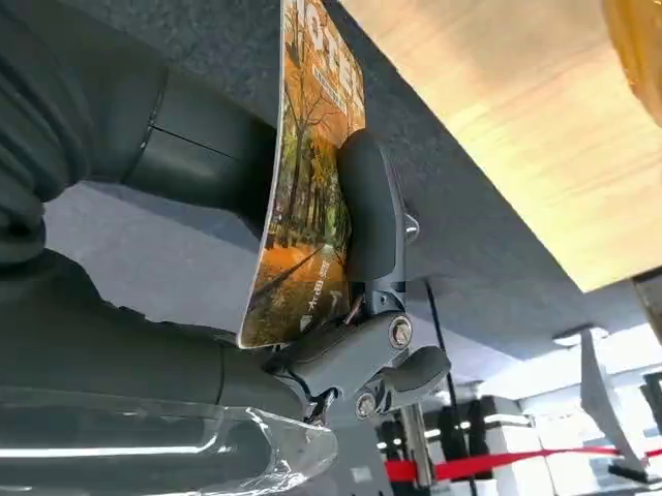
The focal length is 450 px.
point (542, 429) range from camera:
16.1 feet
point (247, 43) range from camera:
3.4 feet
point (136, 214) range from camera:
4.9 feet
